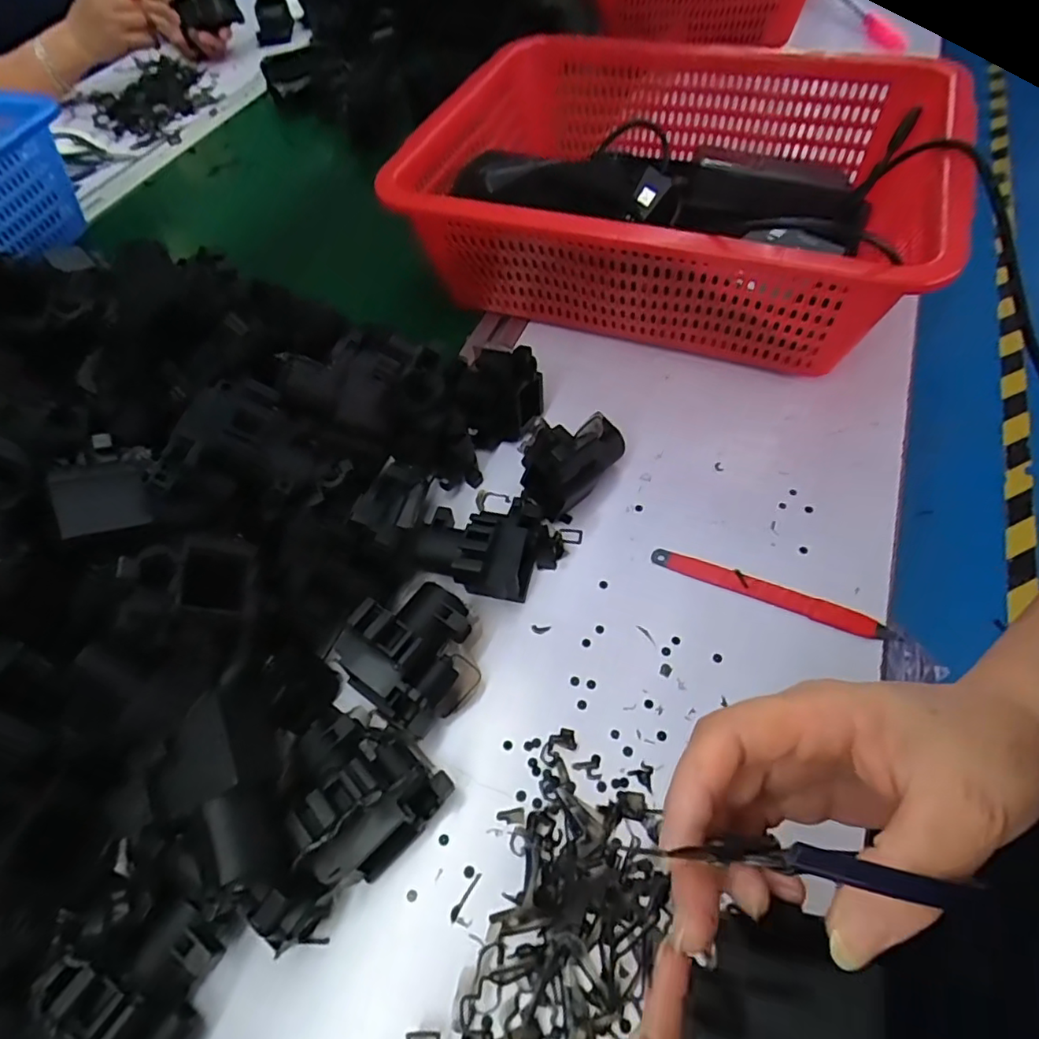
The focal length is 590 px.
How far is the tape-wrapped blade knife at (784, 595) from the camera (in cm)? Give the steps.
Edges: (652, 552), (885, 633)
Actual span across the line of sight ≈ 14.8 cm
Span in pixels = sqrt((885 - 652)^2 + (633 - 552)^2) = 247 px
Depth = focal length * actual span / span in pixels = 590 * 14.8 / 247 = 35.4 cm
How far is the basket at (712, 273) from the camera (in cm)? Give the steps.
Edges: (375, 187), (974, 222)
Actual span across the line of sight ≈ 49.8 cm
Span in pixels = sqrt((974 - 375)^2 + (222 - 187)^2) = 600 px
Depth = focal length * actual span / span in pixels = 590 * 49.8 / 600 = 49.0 cm
